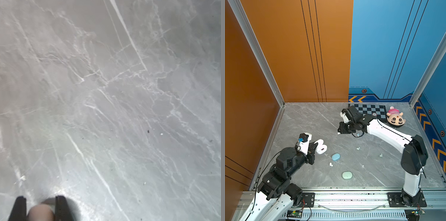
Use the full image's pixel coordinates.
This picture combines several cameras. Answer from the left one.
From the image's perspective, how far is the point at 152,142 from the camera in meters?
0.241

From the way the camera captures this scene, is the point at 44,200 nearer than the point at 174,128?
No

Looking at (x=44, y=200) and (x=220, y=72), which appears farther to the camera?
(x=44, y=200)

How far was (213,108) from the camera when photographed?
233 mm

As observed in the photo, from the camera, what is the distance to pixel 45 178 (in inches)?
10.24

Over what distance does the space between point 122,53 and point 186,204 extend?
0.510 ft

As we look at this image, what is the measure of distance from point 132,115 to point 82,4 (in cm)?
14.0

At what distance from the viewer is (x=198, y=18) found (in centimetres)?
23.1

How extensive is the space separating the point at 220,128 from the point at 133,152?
7.9 centimetres

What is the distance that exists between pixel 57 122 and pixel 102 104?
0.062 meters

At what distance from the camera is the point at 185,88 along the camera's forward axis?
0.235 metres

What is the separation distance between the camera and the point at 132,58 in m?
0.240

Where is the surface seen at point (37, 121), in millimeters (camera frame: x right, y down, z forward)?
(-98, 15, 259)

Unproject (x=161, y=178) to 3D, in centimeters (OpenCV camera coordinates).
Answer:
(4.6, 6.4, 24.1)

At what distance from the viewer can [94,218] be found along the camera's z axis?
0.829ft

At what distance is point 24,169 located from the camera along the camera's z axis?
26.5cm
